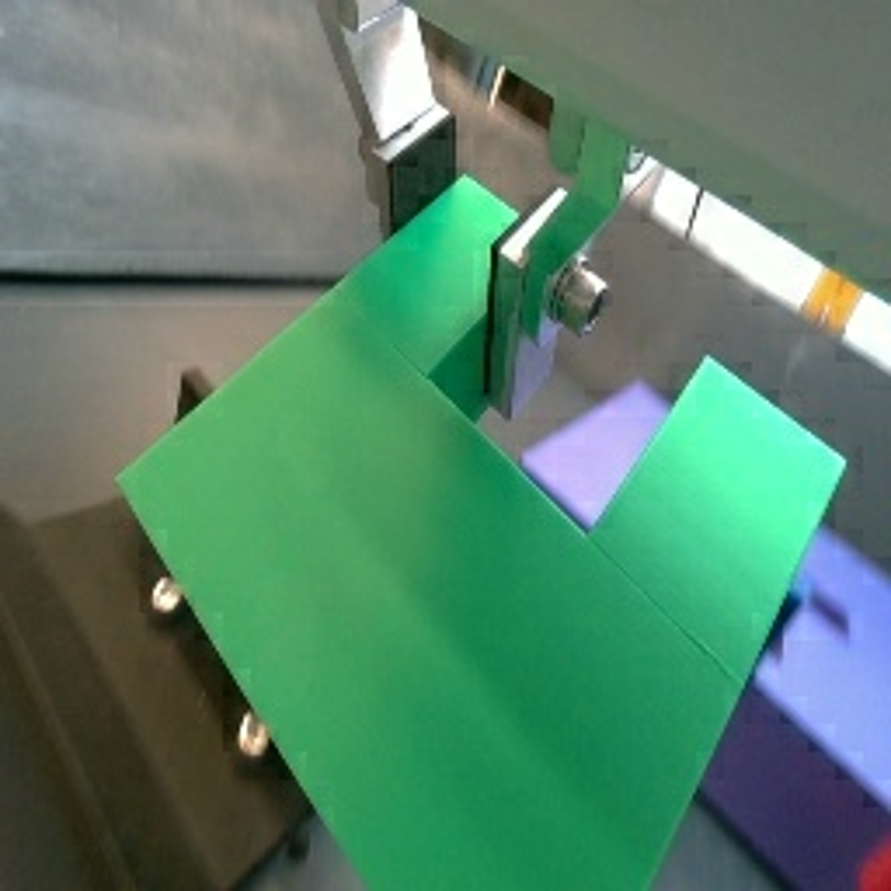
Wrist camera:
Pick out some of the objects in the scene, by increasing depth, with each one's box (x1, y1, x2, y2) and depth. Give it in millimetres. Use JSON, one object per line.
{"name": "purple plastic block", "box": [700, 686, 891, 891], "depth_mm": 226}
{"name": "purple plastic block", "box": [755, 529, 891, 807], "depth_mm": 251}
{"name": "purple plastic block", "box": [522, 383, 668, 529], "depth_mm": 294}

